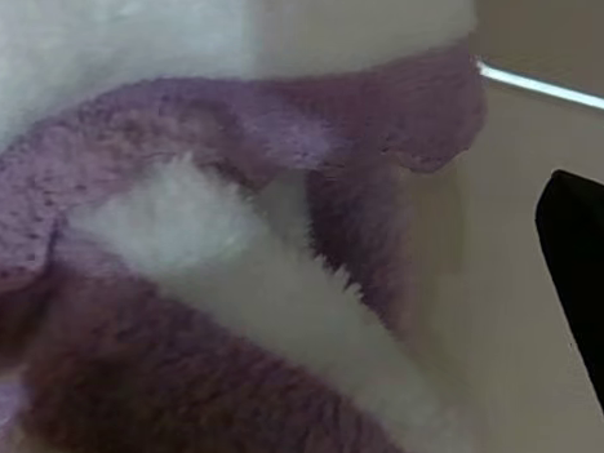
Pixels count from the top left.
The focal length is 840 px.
Next, the distance between point (516,392) and point (560,67). Report lengths in inches. Just the number.
Answer:
3.0
From where this photo was taken, how far away is point (543,141), in inches? Just the number.
Answer:
8.1
Depth of point (434,220) from the viewer, in inches? Just the number.
Answer:
8.1
dist point (501,62) to point (543,141), in inches? Just the number.
Answer:
0.8
What depth would a depth sensor at the camera report for point (501,62), in inches? Just the number.
Answer:
8.0
